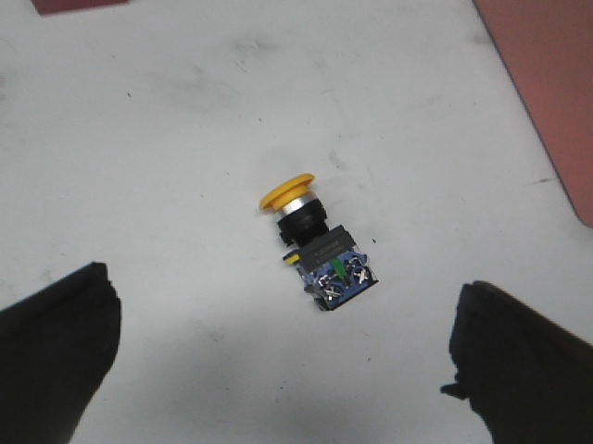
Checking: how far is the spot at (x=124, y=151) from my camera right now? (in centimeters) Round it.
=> 29
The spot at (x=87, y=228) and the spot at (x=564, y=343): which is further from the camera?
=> spot at (x=87, y=228)
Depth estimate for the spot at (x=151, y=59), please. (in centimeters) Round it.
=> 31
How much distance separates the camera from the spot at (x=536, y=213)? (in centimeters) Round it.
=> 31
